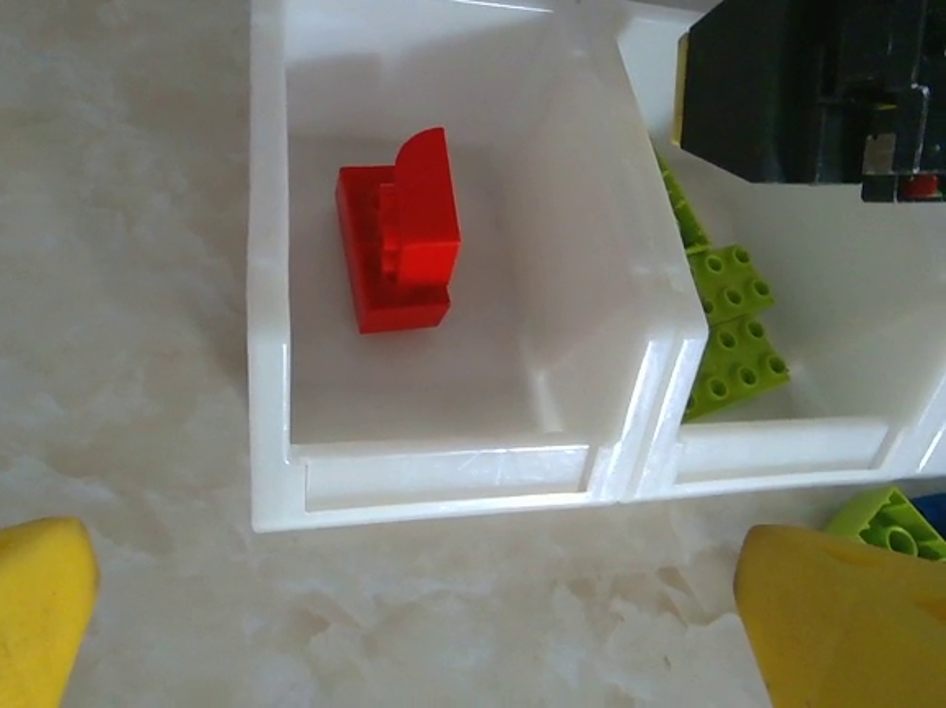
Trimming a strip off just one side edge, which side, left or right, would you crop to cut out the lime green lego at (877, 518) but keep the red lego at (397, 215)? right
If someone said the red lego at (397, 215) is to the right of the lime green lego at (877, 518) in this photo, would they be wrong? yes
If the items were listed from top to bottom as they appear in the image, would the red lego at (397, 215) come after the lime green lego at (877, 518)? no
